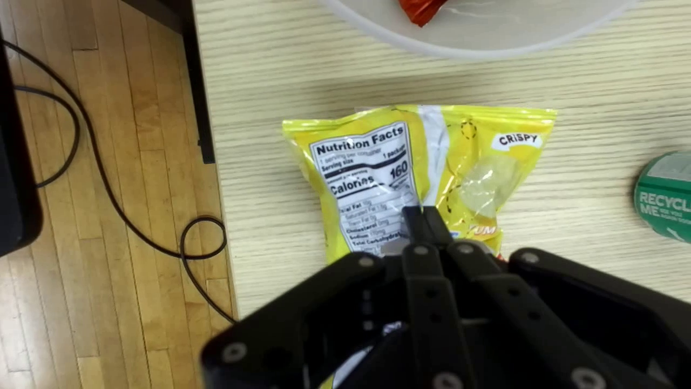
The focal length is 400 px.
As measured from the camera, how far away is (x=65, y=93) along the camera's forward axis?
0.92 m

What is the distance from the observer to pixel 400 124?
163 millimetres

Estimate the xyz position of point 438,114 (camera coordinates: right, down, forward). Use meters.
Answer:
(0.038, -0.034, 0.166)

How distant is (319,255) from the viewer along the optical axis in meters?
0.25

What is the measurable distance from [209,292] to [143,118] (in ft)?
1.51

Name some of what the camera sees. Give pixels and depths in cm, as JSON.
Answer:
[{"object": "yellow chip bag", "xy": [367, 156], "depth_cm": 16.5}, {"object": "green can", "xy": [666, 198], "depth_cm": 23.4}]

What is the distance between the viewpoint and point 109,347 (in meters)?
1.03

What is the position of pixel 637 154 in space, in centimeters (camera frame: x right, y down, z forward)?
(18.6, -2.5, 25.6)

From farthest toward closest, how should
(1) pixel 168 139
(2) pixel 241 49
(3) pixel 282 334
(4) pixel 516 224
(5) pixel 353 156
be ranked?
1. (1) pixel 168 139
2. (4) pixel 516 224
3. (2) pixel 241 49
4. (5) pixel 353 156
5. (3) pixel 282 334

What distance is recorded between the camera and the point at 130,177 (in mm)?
959

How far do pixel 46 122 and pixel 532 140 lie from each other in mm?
1103

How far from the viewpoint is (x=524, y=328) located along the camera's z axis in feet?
0.28

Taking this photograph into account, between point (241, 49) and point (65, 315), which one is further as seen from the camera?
point (65, 315)

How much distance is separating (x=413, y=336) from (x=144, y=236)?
104.7cm

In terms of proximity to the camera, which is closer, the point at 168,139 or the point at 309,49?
the point at 309,49

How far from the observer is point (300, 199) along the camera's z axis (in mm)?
247

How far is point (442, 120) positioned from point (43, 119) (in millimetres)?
1083

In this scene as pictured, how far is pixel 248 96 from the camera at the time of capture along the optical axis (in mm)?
236
